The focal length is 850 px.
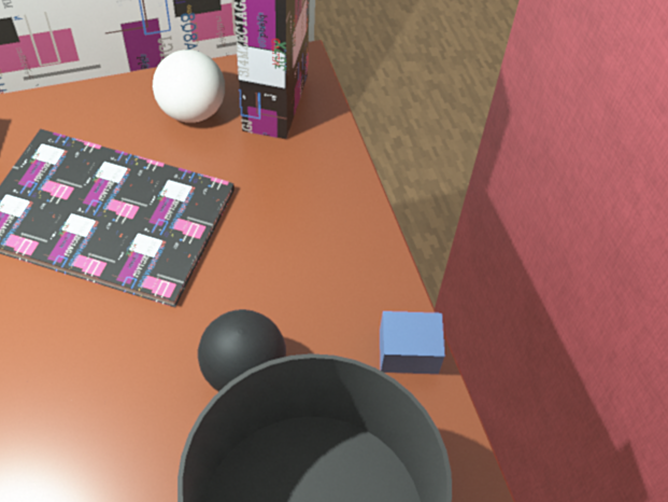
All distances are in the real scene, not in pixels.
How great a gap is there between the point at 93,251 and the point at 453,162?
1283mm

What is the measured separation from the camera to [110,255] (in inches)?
28.10

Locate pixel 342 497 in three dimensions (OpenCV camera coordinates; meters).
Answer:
(0.006, 0.177, 0.613)

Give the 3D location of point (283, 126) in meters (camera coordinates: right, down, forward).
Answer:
(-0.047, -0.116, 0.796)

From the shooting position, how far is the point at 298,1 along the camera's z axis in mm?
729

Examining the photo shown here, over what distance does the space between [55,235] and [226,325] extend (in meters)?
0.201

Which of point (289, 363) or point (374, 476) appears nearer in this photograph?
point (289, 363)

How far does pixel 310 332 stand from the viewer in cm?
69.3

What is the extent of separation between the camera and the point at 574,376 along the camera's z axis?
1.014 metres

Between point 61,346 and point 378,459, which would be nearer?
point 378,459

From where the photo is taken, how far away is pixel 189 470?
54.8 cm

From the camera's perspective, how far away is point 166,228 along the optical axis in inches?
28.82

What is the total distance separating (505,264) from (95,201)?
60.0cm

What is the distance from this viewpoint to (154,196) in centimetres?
75.1

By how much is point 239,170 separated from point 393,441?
0.981 ft

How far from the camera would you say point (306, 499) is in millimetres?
610

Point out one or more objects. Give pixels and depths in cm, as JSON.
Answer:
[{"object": "book", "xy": [107, 215], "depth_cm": 73.7}, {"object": "ball", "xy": [188, 86], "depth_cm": 76.6}, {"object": "block", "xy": [411, 343], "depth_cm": 65.6}]

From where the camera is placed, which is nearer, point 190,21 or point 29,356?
point 29,356
